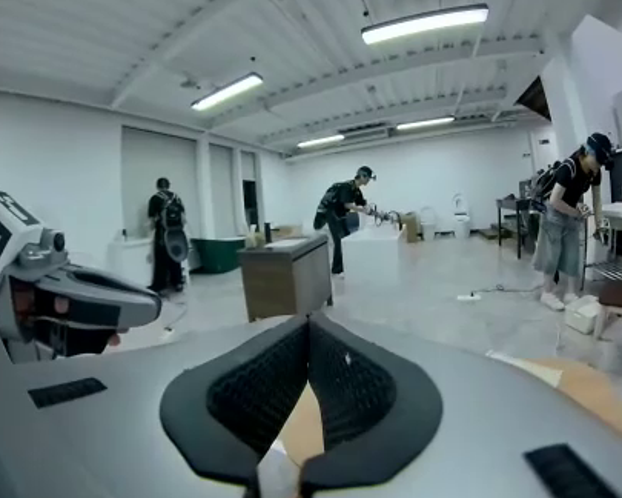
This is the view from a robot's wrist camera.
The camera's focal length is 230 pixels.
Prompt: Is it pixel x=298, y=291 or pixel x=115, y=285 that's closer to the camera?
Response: Out of pixel x=298, y=291 and pixel x=115, y=285, closest to the camera is pixel x=115, y=285.

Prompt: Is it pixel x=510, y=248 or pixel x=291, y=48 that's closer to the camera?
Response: Out of pixel x=510, y=248 and pixel x=291, y=48, closest to the camera is pixel x=291, y=48.

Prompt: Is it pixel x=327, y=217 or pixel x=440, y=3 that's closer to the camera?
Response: Out of pixel x=327, y=217 and pixel x=440, y=3, closest to the camera is pixel x=440, y=3.

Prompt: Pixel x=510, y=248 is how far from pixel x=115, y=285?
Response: Going straight from pixel x=115, y=285 to pixel x=510, y=248 covers 483 centimetres.

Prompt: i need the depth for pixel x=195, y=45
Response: Seen from the camera, pixel x=195, y=45 lies at a depth of 174 centimetres.

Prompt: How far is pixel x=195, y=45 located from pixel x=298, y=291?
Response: The distance from pixel x=195, y=45 to pixel x=298, y=291 is 271 centimetres.

